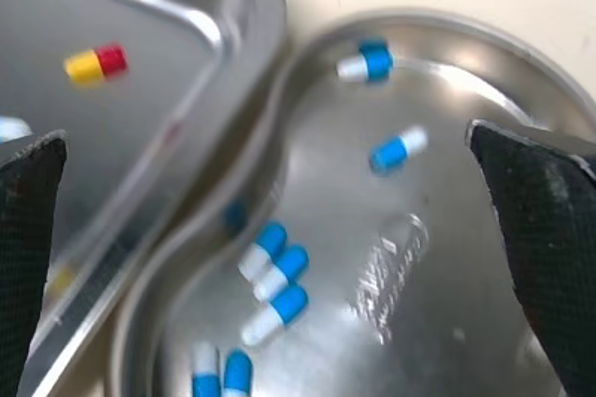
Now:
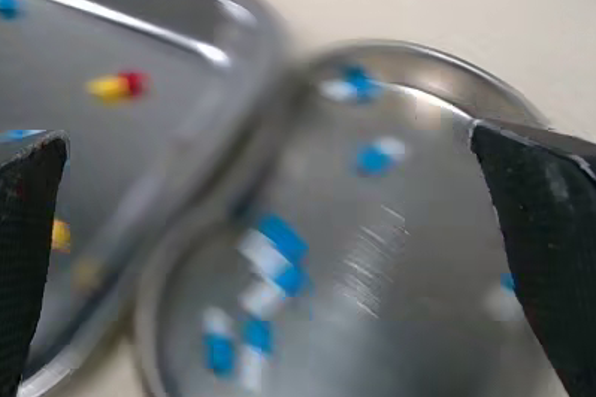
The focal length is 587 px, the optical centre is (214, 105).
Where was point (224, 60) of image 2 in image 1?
[221, 34]
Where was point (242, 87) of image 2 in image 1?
[241, 67]
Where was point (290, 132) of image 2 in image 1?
[295, 123]
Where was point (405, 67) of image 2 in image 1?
[433, 40]
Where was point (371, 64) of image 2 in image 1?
[392, 37]
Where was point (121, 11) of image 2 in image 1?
out of view
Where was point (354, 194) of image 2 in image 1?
[369, 197]
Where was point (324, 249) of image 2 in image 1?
[333, 266]
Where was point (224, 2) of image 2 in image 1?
out of view
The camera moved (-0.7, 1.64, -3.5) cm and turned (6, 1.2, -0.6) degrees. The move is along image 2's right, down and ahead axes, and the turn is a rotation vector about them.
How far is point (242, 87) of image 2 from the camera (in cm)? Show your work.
Same point in image 1: (241, 67)
Lens distortion: small
With the camera's turn undone = (241, 67) rotated by (-6, -1.2, 0.6) degrees = (229, 129)
Shift in y = 129 − 87 = 42 px
Pixels from centre = 129 − 105 = 24 px
Depth = (focal length × move down − pixels from centre × move ahead) ÷ shift = (587 × 1.64 − 24 × (-3.5)) ÷ 42 = (962.68 − (-84)) ÷ 42 = 1046.68 ÷ 42 = 24.9 cm
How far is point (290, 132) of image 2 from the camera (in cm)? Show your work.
Same point in image 1: (295, 123)
Lens distortion: small
With the camera's turn undone = (295, 123) rotated by (-6, -1.2, 0.6) degrees = (283, 186)
Shift in y = 186 − 132 = 54 px
Pixels from centre = 186 − 105 = 81 px
Depth = (focal length × move down − pixels from centre × move ahead) ÷ shift = (587 × 1.64 − 81 × (-3.5)) ÷ 54 = (962.68 − (-283.5)) ÷ 54 = 1246.18 ÷ 54 = 23.1 cm
